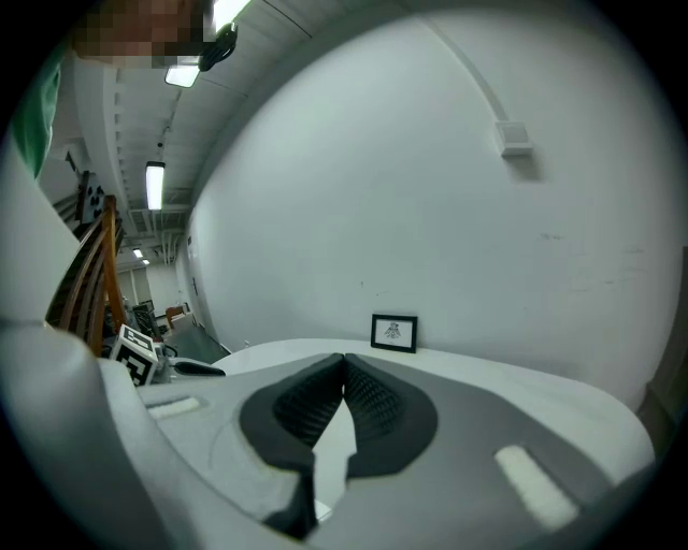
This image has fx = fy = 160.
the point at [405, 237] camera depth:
460 mm
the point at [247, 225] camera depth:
981 mm
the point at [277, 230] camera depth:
793 mm
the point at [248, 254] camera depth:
1015 mm
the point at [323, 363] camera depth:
95 mm
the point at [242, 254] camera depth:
1082 mm
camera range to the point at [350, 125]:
488 mm
